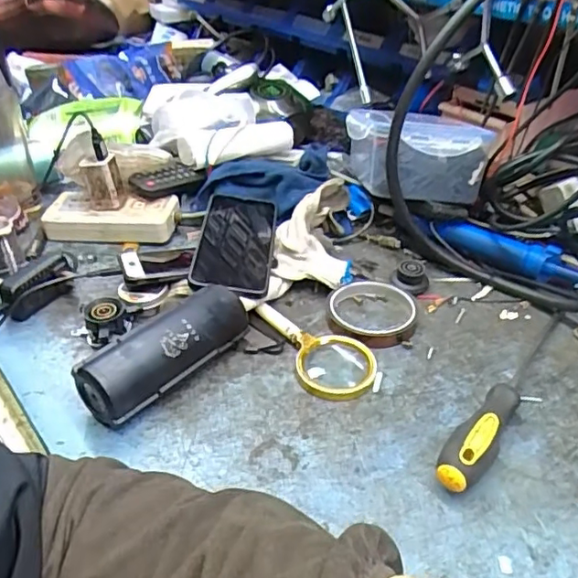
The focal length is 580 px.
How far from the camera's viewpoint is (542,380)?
0.511 m

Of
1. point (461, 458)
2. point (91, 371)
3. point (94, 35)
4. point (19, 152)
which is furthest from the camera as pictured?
point (94, 35)

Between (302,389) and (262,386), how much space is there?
3.5 centimetres

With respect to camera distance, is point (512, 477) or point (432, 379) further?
point (432, 379)

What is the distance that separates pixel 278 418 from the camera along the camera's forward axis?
1.559ft

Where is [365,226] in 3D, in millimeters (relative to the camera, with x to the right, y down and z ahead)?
(94, -77, 713)

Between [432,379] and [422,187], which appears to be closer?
[432,379]

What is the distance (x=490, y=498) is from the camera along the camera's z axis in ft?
1.353

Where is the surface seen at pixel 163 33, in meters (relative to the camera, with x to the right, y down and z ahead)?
(-0.257, -0.522, 1.188)

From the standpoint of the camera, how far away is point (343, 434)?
46.2 centimetres

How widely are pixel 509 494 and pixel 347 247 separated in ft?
1.175

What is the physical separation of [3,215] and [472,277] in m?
0.514

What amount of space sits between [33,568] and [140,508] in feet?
0.179

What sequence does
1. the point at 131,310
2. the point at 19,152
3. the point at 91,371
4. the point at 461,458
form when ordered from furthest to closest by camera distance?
the point at 19,152, the point at 131,310, the point at 91,371, the point at 461,458

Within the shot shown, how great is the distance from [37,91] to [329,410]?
841 millimetres

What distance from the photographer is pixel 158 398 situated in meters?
0.487

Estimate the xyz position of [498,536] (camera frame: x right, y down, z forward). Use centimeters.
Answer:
(14.0, 16.6, 38.9)

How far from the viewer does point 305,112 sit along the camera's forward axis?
2.779 ft

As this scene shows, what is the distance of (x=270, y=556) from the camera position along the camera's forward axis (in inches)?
10.59

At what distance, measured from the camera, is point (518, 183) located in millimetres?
672

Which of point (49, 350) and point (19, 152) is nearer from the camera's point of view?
point (49, 350)

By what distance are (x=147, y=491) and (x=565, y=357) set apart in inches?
15.84

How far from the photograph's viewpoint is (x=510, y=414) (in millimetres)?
469
